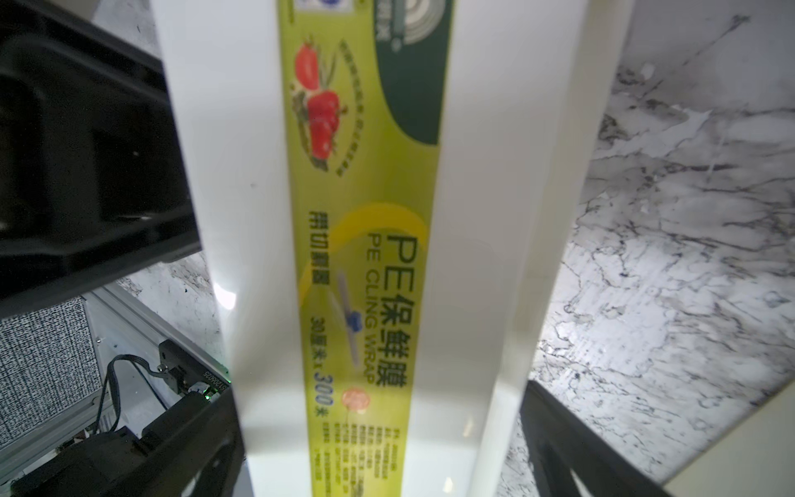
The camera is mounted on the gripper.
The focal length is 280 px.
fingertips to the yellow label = Left 1 cm; up 9 cm; back 0 cm
